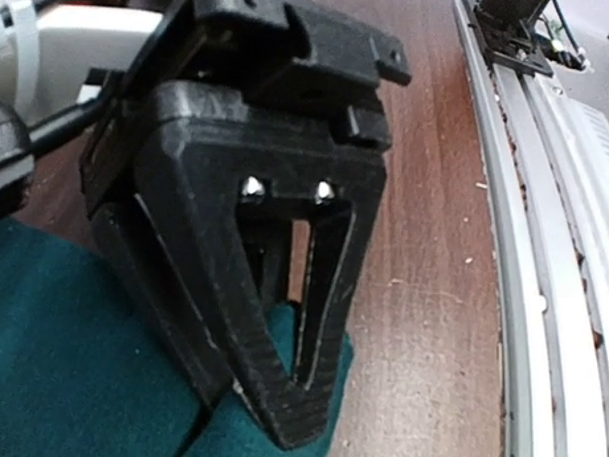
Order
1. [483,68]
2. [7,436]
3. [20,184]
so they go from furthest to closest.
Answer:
[483,68]
[7,436]
[20,184]

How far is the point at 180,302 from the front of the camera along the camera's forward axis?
11.8 centimetres

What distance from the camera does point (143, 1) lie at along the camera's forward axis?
11.4cm

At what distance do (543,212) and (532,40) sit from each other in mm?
255

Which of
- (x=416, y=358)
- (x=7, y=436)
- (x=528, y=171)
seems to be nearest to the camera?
(x=7, y=436)

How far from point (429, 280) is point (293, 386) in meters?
0.101

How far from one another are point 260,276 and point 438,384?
3.05 inches

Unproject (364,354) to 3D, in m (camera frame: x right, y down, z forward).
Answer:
(0.022, 0.046, 0.157)

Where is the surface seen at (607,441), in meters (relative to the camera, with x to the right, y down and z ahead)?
(0.127, 0.085, 0.141)

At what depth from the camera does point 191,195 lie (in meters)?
0.086

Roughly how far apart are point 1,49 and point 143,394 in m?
0.109

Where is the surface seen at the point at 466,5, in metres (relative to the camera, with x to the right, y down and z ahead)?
(0.181, -0.253, 0.439)

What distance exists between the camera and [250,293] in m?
0.095

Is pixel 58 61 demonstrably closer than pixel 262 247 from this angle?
Yes

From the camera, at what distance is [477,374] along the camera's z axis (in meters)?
0.157

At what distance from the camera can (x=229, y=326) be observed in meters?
0.092

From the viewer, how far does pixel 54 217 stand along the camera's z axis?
17.8 centimetres

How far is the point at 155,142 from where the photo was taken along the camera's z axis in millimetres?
85

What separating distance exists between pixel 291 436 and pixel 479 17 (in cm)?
43.6

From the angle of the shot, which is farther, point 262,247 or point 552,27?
point 552,27

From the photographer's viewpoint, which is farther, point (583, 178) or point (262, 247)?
point (583, 178)

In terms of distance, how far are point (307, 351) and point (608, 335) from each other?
16.2cm

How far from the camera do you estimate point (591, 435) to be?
0.142 m
